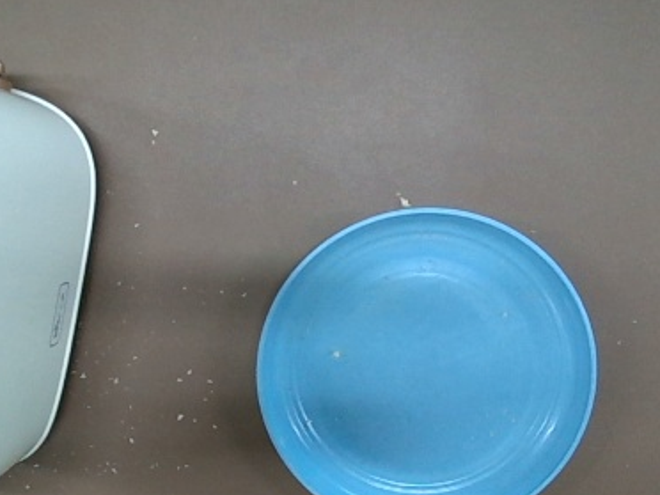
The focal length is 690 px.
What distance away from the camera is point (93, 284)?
16.64 inches

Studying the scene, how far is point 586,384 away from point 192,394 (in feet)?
0.787

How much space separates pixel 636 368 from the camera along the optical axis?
42.9 centimetres

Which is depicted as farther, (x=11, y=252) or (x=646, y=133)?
(x=646, y=133)

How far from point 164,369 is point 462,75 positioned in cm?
25.5

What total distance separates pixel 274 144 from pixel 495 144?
0.131 m

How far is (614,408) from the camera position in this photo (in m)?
0.431

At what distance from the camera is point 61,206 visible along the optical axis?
0.363m

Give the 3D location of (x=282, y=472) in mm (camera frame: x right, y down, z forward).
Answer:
(-31, 146, 434)

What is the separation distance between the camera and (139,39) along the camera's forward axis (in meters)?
0.411

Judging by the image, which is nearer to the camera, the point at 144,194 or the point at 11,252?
the point at 11,252

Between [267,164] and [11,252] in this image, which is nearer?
[11,252]

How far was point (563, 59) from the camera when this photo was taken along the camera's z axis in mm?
414

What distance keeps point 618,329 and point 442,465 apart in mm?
137

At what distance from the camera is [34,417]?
38.0 cm

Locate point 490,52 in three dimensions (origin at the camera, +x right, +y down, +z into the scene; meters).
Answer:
(0.092, -0.112, 0.413)

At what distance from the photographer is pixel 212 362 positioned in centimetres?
42.7

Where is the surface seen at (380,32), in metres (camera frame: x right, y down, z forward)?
(0.029, -0.124, 0.412)

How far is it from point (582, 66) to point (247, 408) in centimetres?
28.8

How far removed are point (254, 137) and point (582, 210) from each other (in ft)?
0.660

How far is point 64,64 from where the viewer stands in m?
0.412
